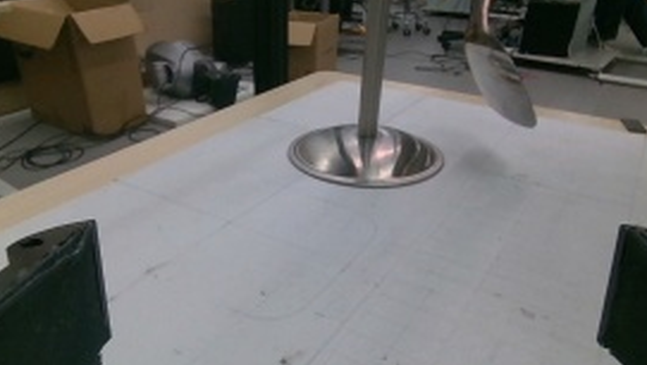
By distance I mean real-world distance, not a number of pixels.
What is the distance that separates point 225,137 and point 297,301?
0.281 meters

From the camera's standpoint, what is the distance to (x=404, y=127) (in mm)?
598

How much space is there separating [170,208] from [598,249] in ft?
1.051

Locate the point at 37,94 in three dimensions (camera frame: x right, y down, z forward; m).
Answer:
(-1.295, -0.398, 2.307)

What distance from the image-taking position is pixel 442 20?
432.0 cm

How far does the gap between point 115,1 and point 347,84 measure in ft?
6.192

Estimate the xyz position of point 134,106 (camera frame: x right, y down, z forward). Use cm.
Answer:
(-85.7, -34.5, 233.9)

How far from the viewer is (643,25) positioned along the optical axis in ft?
11.373

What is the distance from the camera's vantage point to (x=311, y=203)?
1.389 feet

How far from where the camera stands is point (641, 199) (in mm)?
452

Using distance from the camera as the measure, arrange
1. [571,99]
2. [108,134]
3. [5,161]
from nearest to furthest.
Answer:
[5,161], [108,134], [571,99]

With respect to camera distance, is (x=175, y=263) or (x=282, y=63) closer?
(x=175, y=263)

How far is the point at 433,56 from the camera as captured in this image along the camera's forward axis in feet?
11.964

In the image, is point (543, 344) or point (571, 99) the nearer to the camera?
point (543, 344)

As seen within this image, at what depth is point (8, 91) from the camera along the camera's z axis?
2397 millimetres

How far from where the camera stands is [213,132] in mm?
565

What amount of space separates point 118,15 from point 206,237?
2.047m

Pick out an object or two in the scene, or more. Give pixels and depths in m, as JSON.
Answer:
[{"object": "stand", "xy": [366, 153], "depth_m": 0.503}]
